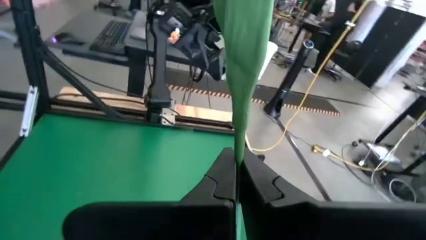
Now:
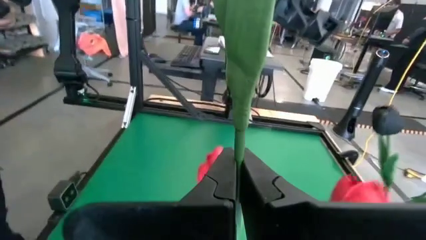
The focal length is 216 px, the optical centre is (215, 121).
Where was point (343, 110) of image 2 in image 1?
[274, 89]
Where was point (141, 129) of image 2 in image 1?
[48, 134]
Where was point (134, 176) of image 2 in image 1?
[32, 201]
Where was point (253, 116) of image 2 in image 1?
[175, 116]
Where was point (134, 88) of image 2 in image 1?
[34, 88]
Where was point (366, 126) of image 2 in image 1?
[291, 105]
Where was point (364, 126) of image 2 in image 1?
[289, 105]
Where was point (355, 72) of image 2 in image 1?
[289, 51]
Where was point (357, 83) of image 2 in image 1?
[289, 63]
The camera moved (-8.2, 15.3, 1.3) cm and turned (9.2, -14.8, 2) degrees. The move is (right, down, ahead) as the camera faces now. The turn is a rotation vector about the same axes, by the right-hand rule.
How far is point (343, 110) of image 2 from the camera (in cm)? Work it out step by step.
Match in image 1: (274, 89)
Lens distortion: small
With the camera's turn undone = (274, 89) rotated by (-9.2, 14.8, -2) degrees = (338, 119)
Disparity in y = 119 - 110 = 9 px, too small to triangulate
Depth ≈ 341.9 cm
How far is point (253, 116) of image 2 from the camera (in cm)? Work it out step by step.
Match in image 1: (175, 116)
Lens distortion: small
With the camera's turn undone = (175, 116) rotated by (-9.2, 14.8, -2) degrees = (232, 151)
Disparity in y = 151 - 116 = 35 px
Pixels from centre = 151 - 121 = 30 px
Depth = (focal length × move down - pixels from centre × move ahead) / disparity = (216 × 15.3 - 30 × 1.3) / 35 = (3304.8 - 39) / 35 = 3265.8 / 35 = 93.3 cm
